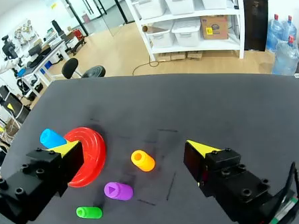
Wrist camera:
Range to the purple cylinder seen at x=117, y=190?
roughly 21.1 cm
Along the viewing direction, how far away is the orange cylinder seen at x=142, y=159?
roughly 23.6 cm
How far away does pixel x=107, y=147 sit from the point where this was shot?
roughly 33.4 cm
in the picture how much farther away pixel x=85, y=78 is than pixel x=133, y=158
roughly 33.4 cm
